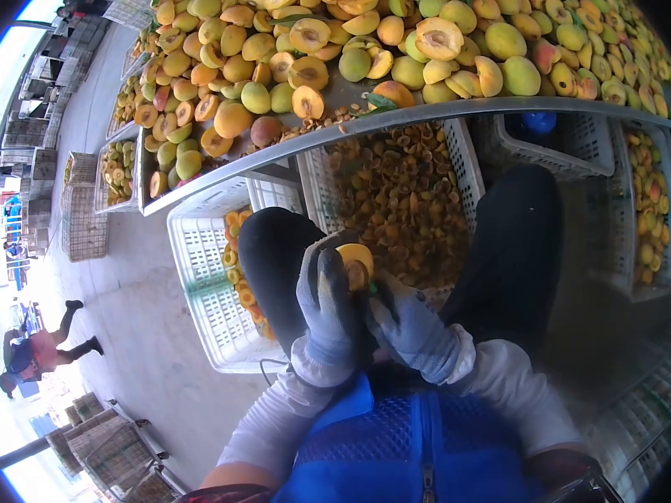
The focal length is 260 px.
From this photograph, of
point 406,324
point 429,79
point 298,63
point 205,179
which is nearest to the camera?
point 406,324

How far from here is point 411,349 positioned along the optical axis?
0.238 meters

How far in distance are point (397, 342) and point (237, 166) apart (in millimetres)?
348

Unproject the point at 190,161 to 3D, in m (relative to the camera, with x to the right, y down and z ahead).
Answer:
(-0.279, -0.176, 0.419)

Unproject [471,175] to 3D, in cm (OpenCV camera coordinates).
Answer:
(27.5, -15.5, 45.3)

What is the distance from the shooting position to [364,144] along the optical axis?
0.654 metres

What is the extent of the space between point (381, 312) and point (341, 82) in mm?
370

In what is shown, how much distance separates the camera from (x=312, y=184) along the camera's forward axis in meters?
0.549

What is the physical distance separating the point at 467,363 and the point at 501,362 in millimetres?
60

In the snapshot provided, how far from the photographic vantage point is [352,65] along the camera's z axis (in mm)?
325

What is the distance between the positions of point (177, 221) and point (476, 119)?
0.981 meters

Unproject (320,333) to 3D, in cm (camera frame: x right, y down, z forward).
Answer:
(-1.6, 8.3, 25.3)

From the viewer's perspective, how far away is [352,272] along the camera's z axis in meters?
0.254

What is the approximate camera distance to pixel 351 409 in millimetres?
249

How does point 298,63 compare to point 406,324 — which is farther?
point 298,63

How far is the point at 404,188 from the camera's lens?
2.082 ft

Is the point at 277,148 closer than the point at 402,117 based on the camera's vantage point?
No

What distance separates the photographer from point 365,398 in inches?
9.74

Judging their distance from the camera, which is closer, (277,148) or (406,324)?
(406,324)

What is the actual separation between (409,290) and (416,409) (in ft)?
0.399

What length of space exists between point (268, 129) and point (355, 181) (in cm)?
34.0

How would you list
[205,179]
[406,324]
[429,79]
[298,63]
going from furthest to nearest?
1. [205,179]
2. [298,63]
3. [429,79]
4. [406,324]

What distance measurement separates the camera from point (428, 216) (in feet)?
2.034
